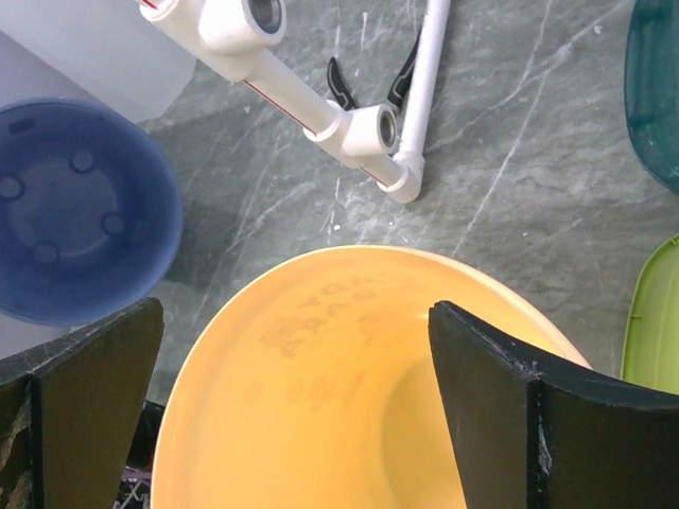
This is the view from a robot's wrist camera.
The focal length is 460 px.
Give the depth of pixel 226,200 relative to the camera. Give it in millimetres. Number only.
641
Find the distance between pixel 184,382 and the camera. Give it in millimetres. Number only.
260
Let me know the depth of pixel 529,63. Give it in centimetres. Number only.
46.2
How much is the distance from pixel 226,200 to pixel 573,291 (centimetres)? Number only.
44.5
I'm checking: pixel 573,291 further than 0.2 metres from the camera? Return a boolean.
true
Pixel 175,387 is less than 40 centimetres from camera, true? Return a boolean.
true
